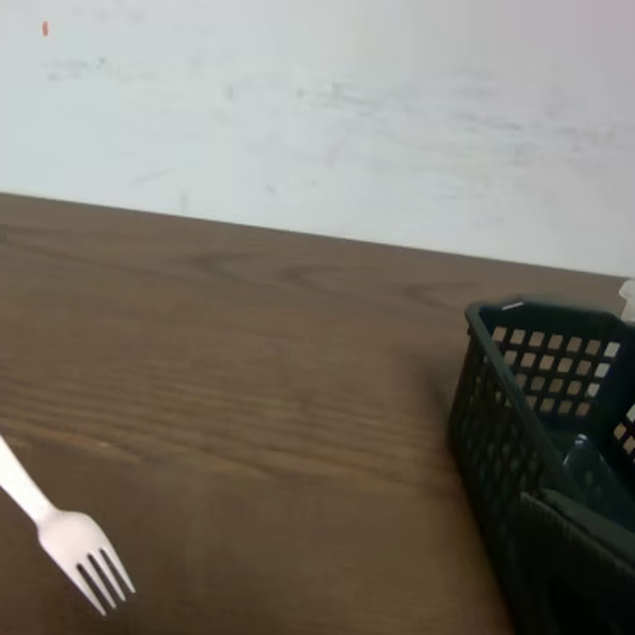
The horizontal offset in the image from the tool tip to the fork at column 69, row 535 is 3.1 in to the left.
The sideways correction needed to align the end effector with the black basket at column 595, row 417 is 9.1 in to the right.
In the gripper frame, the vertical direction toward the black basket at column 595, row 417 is down.
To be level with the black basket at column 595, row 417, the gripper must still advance 9.1 in.
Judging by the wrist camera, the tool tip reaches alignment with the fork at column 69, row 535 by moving down.
